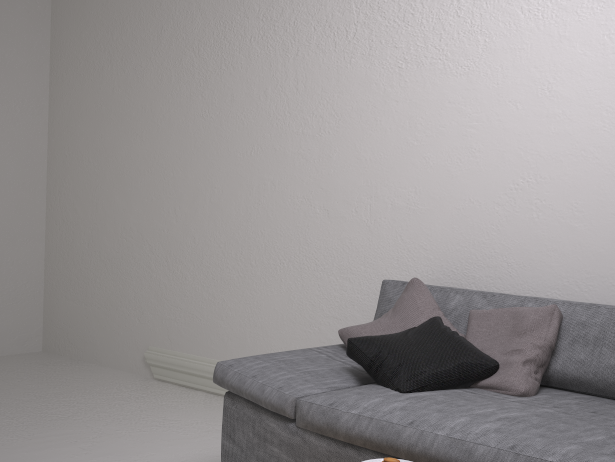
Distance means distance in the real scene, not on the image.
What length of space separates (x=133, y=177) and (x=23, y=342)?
1.53 m

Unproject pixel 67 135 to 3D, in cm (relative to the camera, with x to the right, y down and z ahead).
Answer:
(-161, -64, 611)

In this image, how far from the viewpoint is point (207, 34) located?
5.08m

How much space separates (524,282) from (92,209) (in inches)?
128

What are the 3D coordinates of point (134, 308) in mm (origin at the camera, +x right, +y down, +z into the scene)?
(-1056, 475, 5572)

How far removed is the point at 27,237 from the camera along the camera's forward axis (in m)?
6.22

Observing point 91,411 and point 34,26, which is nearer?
point 91,411

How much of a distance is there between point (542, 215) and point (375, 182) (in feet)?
3.01

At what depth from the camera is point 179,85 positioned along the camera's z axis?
5.26 metres

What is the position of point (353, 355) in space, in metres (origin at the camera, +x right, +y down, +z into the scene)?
(0.17, 0.44, 3.17)

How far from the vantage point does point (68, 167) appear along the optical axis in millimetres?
6101

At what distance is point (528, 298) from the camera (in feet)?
10.8

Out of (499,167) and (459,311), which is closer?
(459,311)

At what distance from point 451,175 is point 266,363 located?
1.26 metres

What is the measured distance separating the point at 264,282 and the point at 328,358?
4.63 feet

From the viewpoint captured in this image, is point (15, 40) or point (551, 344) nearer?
point (551, 344)

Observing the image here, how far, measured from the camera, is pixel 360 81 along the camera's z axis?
4.27 metres

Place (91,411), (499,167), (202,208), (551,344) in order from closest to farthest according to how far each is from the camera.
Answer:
(551,344) < (499,167) < (91,411) < (202,208)

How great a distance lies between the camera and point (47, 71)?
6264 millimetres

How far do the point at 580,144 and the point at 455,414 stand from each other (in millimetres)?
1360

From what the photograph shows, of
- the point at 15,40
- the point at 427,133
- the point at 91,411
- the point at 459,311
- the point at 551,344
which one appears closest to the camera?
the point at 551,344

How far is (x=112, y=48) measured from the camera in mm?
5739

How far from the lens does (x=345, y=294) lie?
14.2 ft
